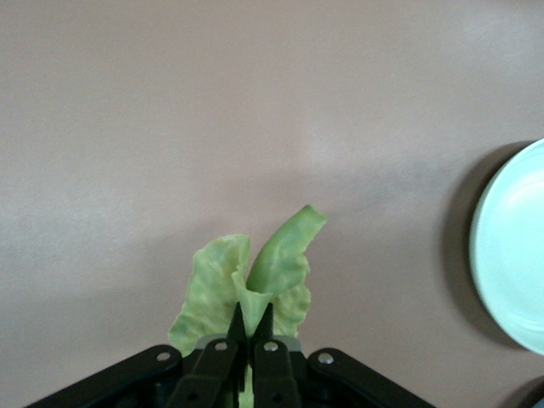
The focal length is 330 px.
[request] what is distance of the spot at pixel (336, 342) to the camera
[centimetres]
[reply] 28.2 centimetres.
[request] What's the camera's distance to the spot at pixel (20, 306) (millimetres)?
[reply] 247 millimetres.
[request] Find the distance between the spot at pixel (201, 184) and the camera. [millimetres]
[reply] 264 millimetres.
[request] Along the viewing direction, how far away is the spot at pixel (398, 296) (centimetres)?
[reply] 28.9 centimetres.
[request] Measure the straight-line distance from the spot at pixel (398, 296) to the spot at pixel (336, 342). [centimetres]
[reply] 6.8 centimetres.
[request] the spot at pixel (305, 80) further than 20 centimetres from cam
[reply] Yes.
